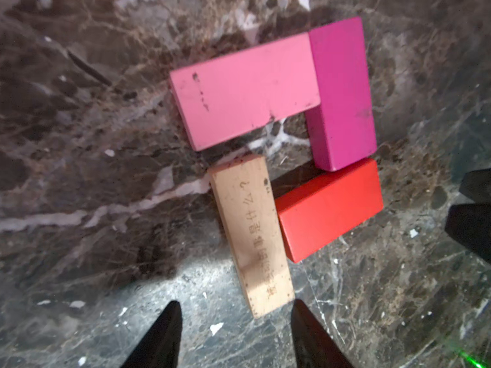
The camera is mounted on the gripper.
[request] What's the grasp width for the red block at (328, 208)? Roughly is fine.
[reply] 3cm.
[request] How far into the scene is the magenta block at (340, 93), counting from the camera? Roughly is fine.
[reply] 10cm.
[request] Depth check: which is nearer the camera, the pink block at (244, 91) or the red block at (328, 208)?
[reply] The pink block.
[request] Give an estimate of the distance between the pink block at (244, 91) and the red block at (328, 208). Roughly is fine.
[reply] 7cm.
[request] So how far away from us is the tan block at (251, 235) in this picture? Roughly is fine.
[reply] 10cm.
